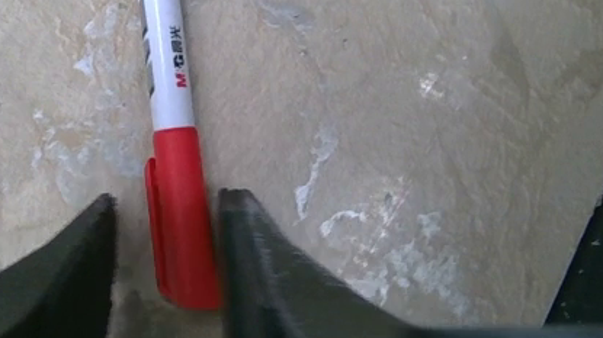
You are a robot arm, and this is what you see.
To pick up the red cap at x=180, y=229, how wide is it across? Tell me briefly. Around 0.014 m, I'd say.
